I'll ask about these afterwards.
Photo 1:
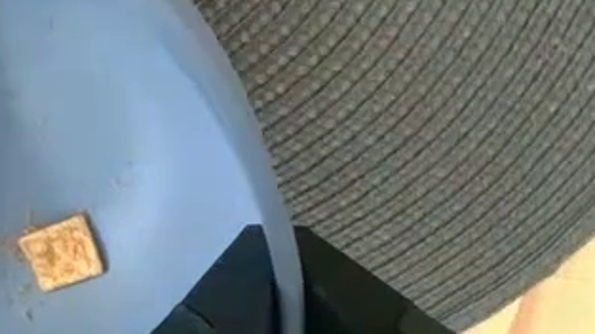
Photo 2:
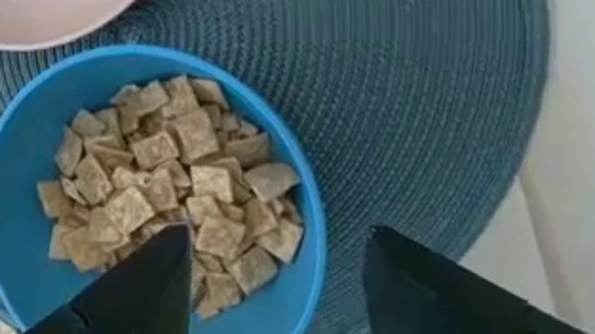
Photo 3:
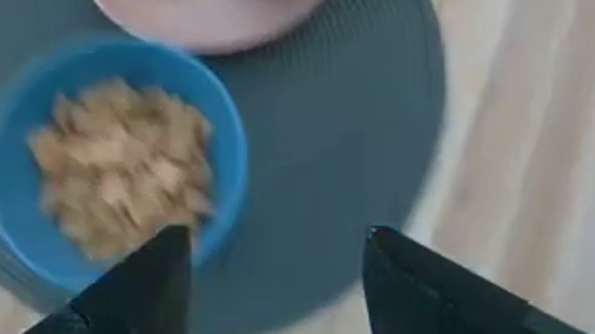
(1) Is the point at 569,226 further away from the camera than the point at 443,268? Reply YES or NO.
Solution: YES
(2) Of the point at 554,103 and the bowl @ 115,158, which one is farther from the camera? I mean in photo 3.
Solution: The point at 554,103
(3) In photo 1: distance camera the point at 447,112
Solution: 16.6 cm
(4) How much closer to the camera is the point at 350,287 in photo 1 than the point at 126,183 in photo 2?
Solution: 18.7 cm
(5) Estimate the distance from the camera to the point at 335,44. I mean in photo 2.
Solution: 28.3 cm
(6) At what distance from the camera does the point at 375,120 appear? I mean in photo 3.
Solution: 42.7 cm
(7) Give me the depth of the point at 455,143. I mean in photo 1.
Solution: 17.0 cm
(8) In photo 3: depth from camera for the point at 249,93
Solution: 42.5 cm
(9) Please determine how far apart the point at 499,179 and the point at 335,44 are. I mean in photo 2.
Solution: 9.4 cm
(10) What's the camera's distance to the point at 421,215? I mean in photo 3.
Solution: 41.6 cm
